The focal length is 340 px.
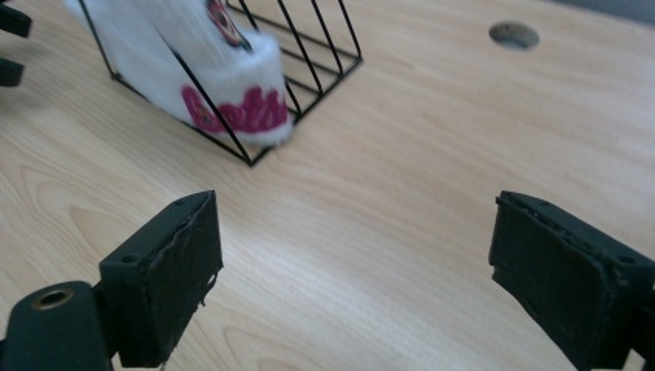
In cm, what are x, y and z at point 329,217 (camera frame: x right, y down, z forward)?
(0.2, 2.3, 23.6)

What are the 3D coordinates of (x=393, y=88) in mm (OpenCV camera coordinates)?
(60, -88, 306)

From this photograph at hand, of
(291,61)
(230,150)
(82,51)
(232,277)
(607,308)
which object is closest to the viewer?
(607,308)

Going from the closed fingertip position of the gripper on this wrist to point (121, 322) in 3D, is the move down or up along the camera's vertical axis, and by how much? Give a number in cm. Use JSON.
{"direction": "down", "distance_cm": 2.0}

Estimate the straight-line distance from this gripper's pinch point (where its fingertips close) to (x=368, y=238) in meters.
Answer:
0.119

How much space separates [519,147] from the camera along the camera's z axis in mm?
265

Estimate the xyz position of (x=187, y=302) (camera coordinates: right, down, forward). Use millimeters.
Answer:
(-32, 27, 77)

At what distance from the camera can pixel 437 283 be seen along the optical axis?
208 millimetres

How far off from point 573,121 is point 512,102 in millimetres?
50

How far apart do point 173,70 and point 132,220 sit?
11.0cm

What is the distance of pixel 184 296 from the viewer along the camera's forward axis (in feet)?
0.247

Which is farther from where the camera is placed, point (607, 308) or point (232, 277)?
point (232, 277)

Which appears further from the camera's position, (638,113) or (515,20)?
(515,20)

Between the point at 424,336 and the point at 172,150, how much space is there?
23.1 centimetres

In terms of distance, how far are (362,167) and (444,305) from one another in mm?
112

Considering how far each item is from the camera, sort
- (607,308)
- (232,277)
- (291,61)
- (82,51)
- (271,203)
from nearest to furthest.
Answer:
(607,308)
(232,277)
(271,203)
(291,61)
(82,51)

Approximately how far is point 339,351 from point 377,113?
7.45 inches

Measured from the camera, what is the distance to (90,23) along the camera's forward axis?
26.4 cm

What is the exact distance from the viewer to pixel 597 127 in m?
0.273

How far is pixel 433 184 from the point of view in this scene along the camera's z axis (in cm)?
24.9

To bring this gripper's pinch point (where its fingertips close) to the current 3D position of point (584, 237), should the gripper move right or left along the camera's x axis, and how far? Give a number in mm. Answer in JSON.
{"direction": "right", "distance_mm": 45}

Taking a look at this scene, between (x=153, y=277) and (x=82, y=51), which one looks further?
(x=82, y=51)

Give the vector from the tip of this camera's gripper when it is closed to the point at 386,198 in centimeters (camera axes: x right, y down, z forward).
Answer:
(3.5, 0.3, 13.1)

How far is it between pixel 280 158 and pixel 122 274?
0.686ft

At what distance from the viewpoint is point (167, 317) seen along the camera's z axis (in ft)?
0.224

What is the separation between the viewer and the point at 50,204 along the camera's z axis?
0.250m

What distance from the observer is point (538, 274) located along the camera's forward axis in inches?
3.06
